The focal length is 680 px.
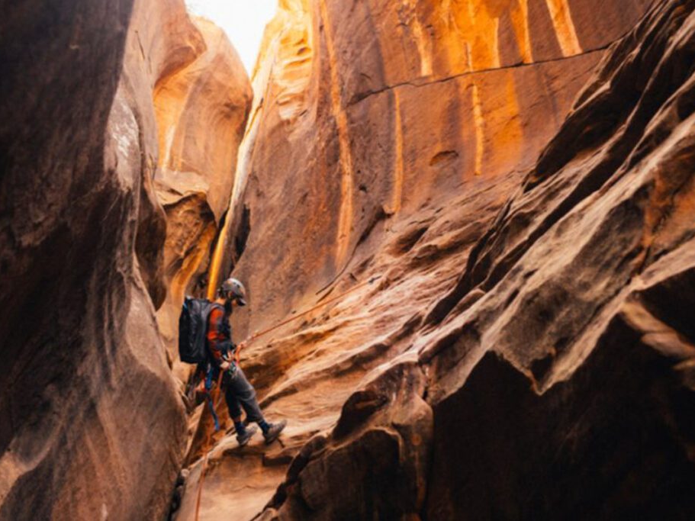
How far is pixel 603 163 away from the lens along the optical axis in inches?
205

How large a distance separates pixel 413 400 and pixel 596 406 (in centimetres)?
177

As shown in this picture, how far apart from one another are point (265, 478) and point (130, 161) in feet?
13.5

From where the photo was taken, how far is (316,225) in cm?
1452

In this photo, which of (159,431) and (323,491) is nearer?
(323,491)

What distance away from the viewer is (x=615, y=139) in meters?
5.33

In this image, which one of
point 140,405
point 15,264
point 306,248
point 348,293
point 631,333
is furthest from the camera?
point 306,248

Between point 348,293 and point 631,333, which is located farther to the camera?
point 348,293

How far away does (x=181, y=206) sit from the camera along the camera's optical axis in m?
20.7

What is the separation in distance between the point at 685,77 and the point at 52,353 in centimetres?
559

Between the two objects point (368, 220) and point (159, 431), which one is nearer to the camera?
point (159, 431)

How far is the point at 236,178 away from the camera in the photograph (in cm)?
2456

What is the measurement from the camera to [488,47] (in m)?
12.5

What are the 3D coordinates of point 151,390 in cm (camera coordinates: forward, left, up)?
(818, 234, -155)

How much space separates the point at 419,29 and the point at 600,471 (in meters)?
11.4

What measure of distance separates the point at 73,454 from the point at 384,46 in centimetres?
1029

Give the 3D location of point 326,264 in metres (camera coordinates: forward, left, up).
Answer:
(13.60, 0.42, -0.08)

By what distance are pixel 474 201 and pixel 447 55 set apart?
12.9ft

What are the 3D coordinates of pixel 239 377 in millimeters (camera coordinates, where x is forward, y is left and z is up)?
(8446, 1335, -1439)

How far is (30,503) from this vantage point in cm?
585

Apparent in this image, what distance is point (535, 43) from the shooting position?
11957 mm

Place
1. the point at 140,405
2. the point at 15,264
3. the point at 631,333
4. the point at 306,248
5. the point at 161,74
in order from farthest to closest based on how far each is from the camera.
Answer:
the point at 161,74, the point at 306,248, the point at 140,405, the point at 15,264, the point at 631,333

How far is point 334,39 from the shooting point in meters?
16.5
